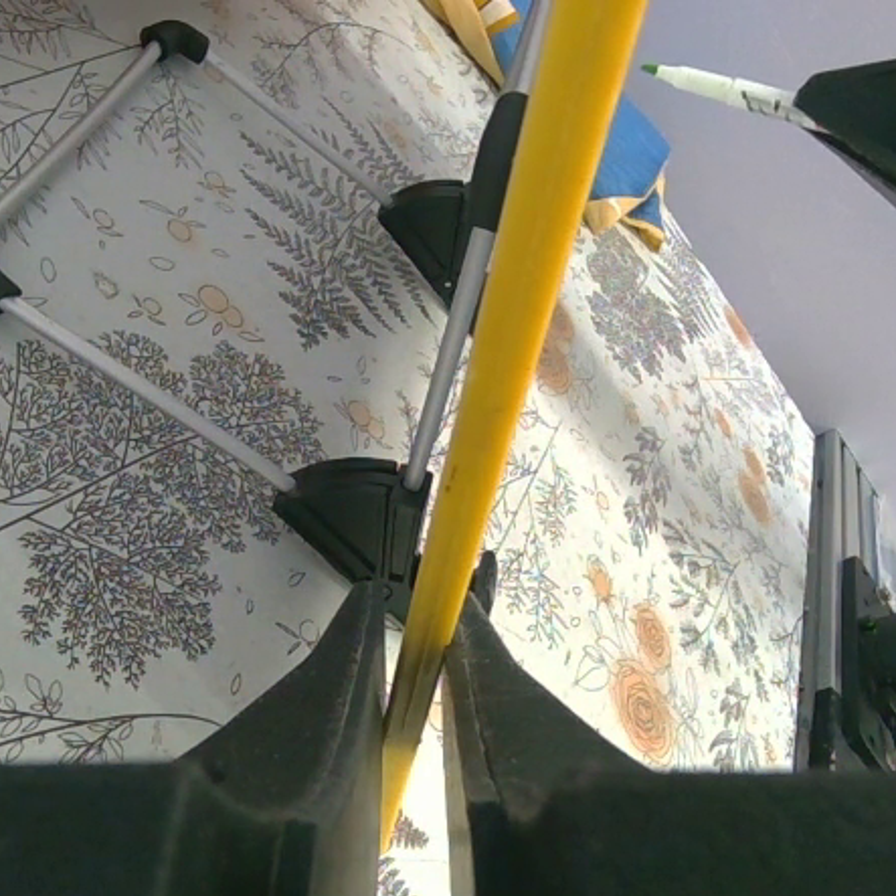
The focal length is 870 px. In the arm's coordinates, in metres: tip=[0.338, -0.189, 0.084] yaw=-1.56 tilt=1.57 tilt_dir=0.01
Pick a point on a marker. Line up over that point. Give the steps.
Marker: at (751, 96)
Where the gripper would land: (173, 742)
Error right in the picture ≈ 0.115 m
Error up in the picture ≈ 0.255 m
Picture right, in the arm's axes = (cos(yaw), sin(yaw)) = (cos(-1.56), sin(-1.56)) = (0.011, -1.000)
Picture up, in the arm's axes = (-sin(yaw), cos(yaw)) = (1.000, 0.011)
Move = error right × picture right + error up × picture up = 0.115 × (0.011, -1.000) + 0.255 × (1.000, 0.011) = (0.256, -0.112) m
Target = tip + move = (0.338, -0.189) + (0.256, -0.112) = (0.594, -0.301) m
Length of the move = √(0.256² + (-0.112)²) = 0.279 m
Already lined up (within 0.02 m)? 0.279 ≥ 0.02, so no
